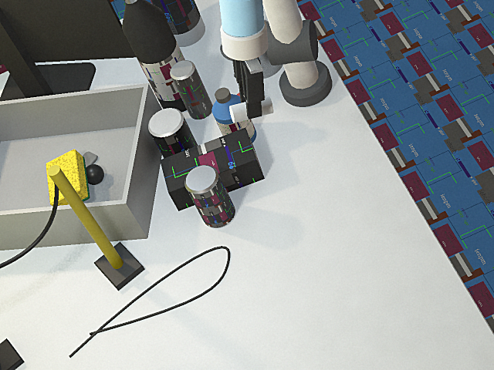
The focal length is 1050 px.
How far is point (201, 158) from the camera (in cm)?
203.8
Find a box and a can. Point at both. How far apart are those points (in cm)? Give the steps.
Box: pixel (218, 155), depth ≈ 203.0 cm
Can: pixel (170, 132), depth ≈ 203.9 cm
Difference in the image plane ≈ 10.4 cm
Depth difference = 203.9 - 203.0 = 0.9 cm
Distance = sqrt(difference in the image plane^2 + depth difference^2) = sqrt(10.4^2 + 0.9^2) = 10.4 cm
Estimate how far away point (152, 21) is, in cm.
203.6
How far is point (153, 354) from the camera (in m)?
1.877
